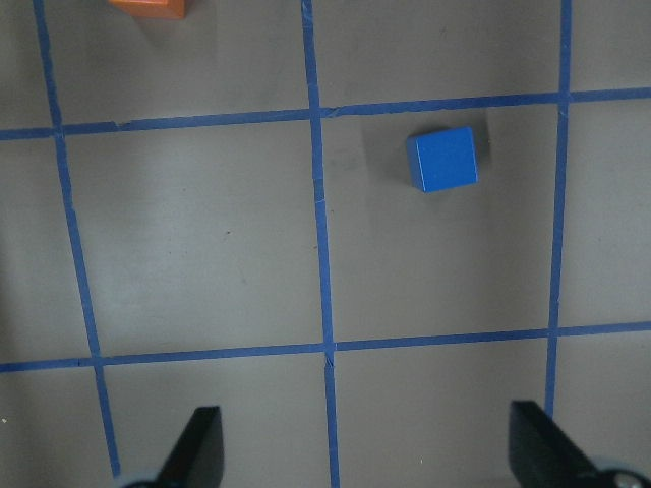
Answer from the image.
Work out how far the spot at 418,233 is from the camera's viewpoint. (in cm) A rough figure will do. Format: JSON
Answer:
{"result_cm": 48}
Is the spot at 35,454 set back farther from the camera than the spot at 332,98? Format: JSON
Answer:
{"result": true}
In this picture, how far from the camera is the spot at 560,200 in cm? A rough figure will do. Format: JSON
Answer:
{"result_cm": 47}
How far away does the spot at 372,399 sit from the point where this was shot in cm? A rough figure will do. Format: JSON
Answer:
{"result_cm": 52}
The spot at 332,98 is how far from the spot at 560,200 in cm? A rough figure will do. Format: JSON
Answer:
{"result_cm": 25}
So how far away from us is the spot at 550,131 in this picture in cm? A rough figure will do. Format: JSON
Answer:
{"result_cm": 46}
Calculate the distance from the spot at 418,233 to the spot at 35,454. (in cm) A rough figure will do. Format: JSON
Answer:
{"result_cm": 49}
